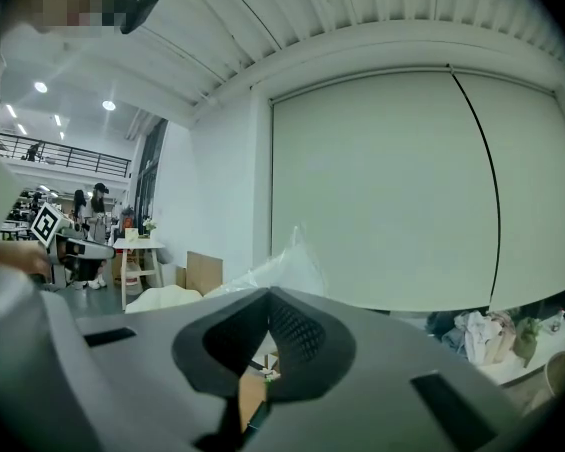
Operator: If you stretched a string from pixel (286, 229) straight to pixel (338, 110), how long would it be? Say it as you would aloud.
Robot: one hundred nine centimetres
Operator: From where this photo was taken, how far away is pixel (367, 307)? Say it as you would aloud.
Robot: ninety-four centimetres
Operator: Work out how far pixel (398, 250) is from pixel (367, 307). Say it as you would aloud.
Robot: forty-four centimetres
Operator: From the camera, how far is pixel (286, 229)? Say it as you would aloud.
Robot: one hundred twenty-four centimetres
